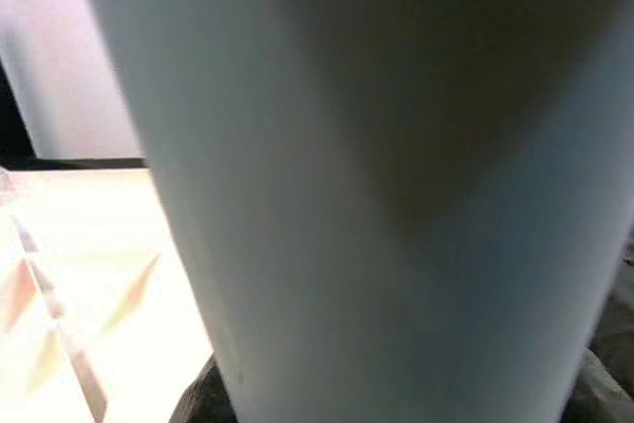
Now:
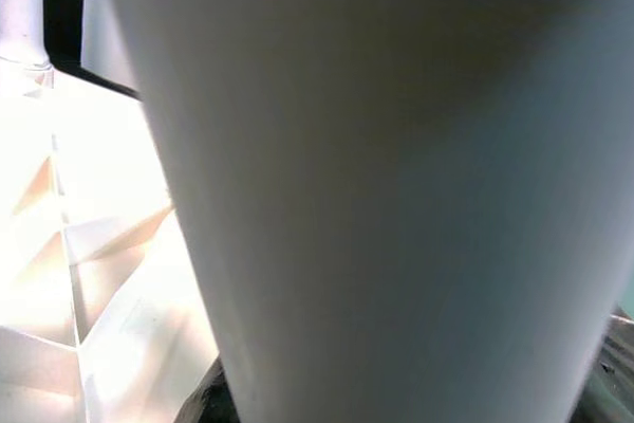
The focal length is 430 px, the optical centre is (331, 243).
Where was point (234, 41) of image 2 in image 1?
out of view
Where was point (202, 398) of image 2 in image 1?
on the gripper
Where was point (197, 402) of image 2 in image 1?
on the gripper
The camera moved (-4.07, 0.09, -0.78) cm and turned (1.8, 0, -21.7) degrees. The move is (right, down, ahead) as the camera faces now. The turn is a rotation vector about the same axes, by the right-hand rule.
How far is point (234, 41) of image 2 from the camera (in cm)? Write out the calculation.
Same point in image 1: out of view, so can't triangulate
Estimated depth ≈ 4.2 cm
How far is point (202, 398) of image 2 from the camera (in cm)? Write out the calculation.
Same point in image 1: it moves with the camera, so can't triangulate
Estimated depth ≈ 6.5 cm
